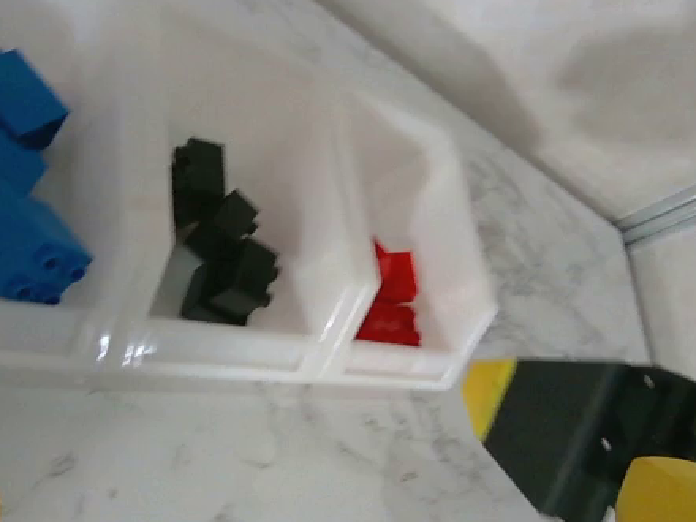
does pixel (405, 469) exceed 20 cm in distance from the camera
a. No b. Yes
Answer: b
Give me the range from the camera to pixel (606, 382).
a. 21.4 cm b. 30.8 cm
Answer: a
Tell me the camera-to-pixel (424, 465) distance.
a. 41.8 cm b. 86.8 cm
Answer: a
